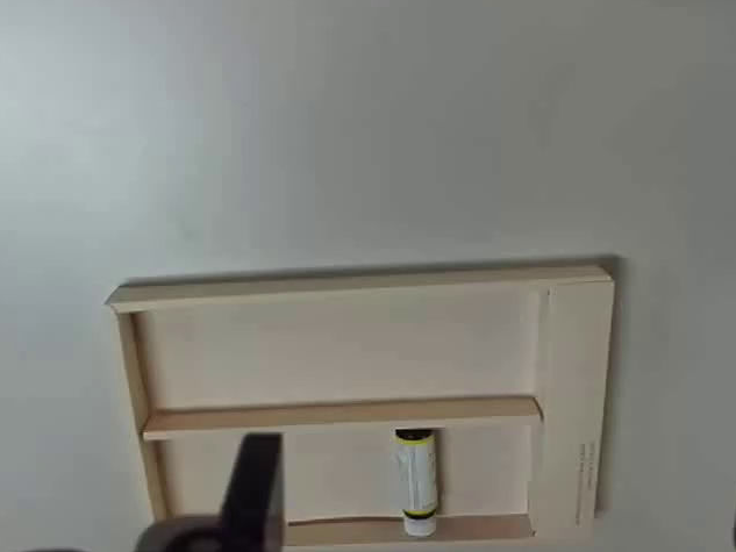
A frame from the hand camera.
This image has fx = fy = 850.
Q: How long is the tray at pixel x=577, y=406, measured along its longest visible side? Answer in centimetres. Reply in plain English.
A: 29 cm, roughly.
Q: How far away from the viewer does the tray at pixel x=577, y=406 sit? Answer in centimetres. Reply in plain English.
A: The tray at pixel x=577, y=406 sits about 51 cm away.
Q: Estimate the camera's range to the bottle at pixel x=417, y=478. Answer in centimetres. Reply in plain English.
A: 53 cm, roughly.
